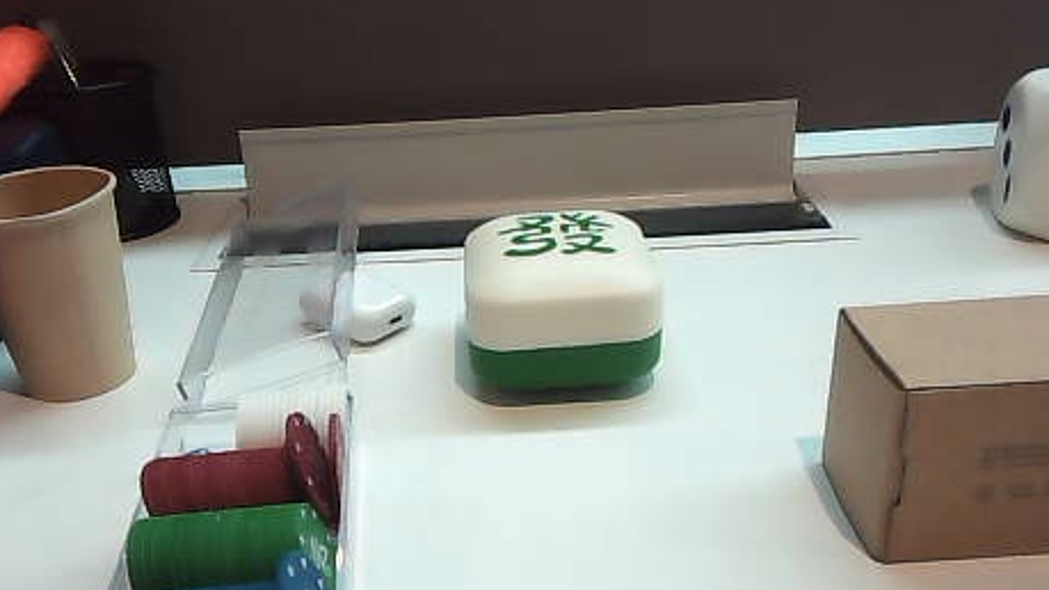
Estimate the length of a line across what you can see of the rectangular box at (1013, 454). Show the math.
Actual size ≈ 9.0 cm
Endpoints: (1004, 297), (1020, 553)
Apparent size = √((1020 − 1004)² + (553 − 297)²) = 256 px
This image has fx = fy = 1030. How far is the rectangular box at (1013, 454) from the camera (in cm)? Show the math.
Depth = focal length × actual size / apparent size = 1030 × 9.0 / 256 = 36.2 cm
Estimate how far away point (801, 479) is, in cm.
39.9
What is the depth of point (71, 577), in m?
0.38
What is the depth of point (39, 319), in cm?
46.8
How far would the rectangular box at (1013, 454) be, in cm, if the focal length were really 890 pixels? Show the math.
Depth = focal length × actual size / apparent size = 890 × 9.0 / 256 = 31.3 cm
